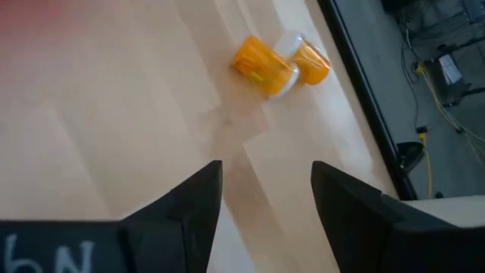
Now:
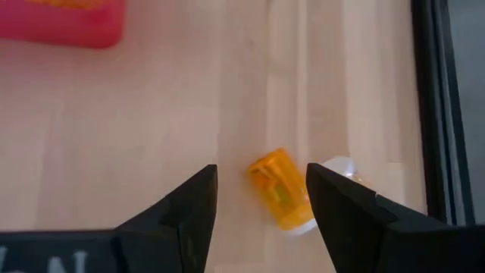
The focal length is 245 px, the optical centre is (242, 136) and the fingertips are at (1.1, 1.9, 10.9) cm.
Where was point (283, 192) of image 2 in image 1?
[262, 73]
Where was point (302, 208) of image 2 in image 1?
[277, 79]
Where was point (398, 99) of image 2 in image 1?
out of view
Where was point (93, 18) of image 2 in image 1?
out of view
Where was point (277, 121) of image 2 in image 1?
[230, 20]
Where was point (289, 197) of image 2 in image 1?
[266, 75]
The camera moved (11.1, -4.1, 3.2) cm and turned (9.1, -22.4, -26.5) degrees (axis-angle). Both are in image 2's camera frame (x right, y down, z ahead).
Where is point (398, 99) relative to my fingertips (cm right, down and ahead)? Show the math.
In image 1: out of view, so can't triangulate
Depth ≈ 27.8 cm
Right of the camera ≈ 18.0 cm
Down from the camera ≈ -4.2 cm
Offset = (right, down, depth) − fingertips = (18.0, -4.2, 27.8) − (1.1, 1.9, 10.9) = (16.9, -6.1, 16.9) cm
If I closed now, would that point be between the fingertips? no
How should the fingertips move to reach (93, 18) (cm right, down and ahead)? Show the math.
In image 1: out of view, so can't triangulate
Depth ≈ 16.8 cm
Right of the camera = (x − centre x) × depth / focal length = (93 − 242) × 16.8 / 245 = -10.2 cm
Down from the camera = (y − centre y) × depth / focal length = (18 − 136) × 16.8 / 245 = -8.1 cm
Offset = (right, down, depth) − fingertips = (-10.2, -8.1, 16.8) − (1.1, 1.9, 10.9) = (-11.3, -10.0, 5.9) cm
If I closed now, would that point be between the fingertips? no
